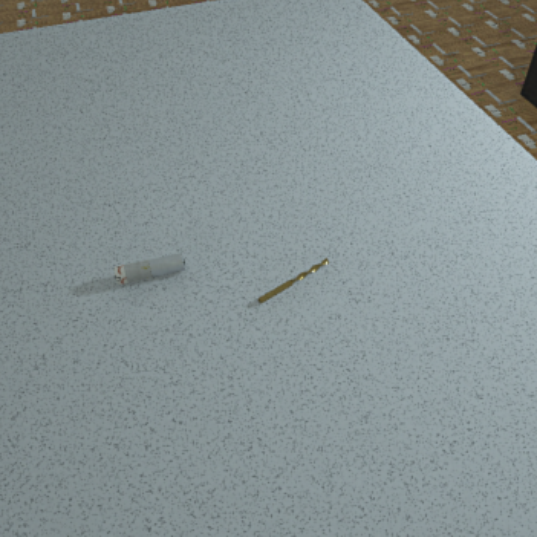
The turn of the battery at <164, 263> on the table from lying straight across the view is 13°.
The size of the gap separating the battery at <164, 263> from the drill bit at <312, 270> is 8.2 cm.
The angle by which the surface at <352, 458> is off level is 0°.
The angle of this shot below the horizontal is 49°.
